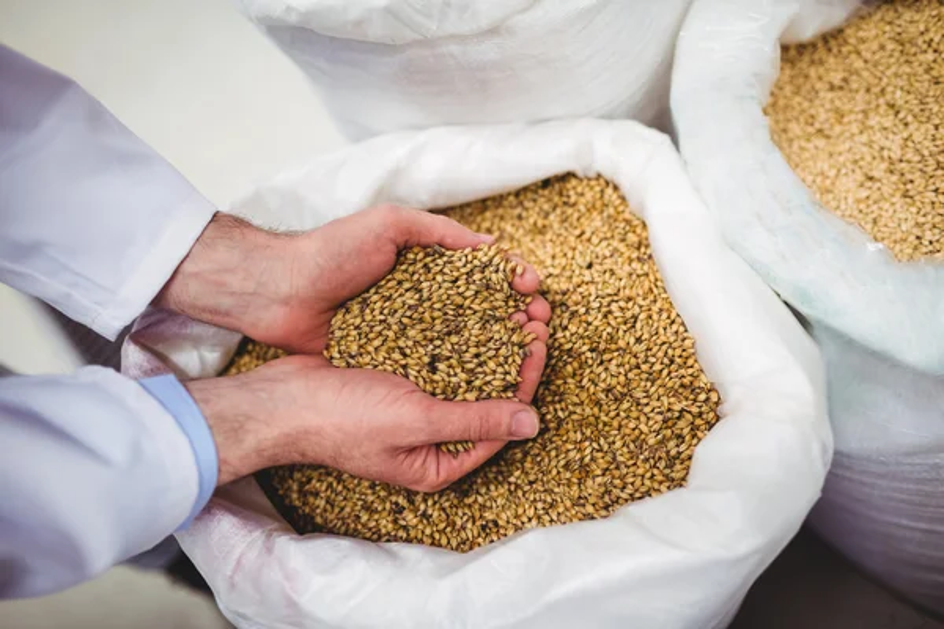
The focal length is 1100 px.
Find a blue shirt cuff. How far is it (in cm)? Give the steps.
Position in the image: (192, 433)
Edges: (167, 376), (208, 500)
Size in the image = sqrt((208 - 167)^2 + (500 - 376)^2) = 131 px
Actual size: about 7.8 cm
Distance from the camera = focal length * actual size / size in the image = 1100 * 7.8 / 131 = 65.5 cm
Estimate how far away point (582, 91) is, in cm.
80.4
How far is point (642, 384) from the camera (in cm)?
74.2
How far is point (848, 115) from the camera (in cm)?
81.8
